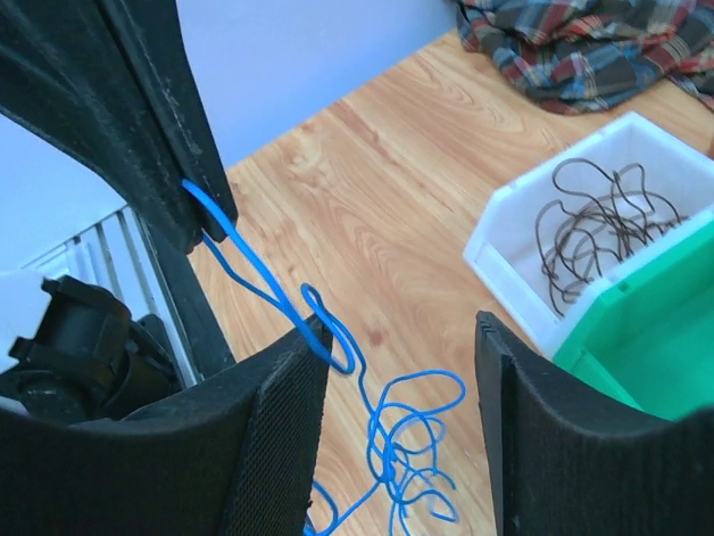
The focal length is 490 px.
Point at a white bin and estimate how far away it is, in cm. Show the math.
Pixel: (704, 189)
Opposite edges: (496, 296), (684, 143)
Span in the image = √((684 − 496)² + (296 − 143)²) = 242 px
Actual span ≈ 18.5 cm
Distance from the camera = focal length × actual span / span in the image = 490 × 18.5 / 242 = 37.5 cm
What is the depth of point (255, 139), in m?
0.676
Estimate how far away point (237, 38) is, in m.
0.590
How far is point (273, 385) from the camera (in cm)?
9.0
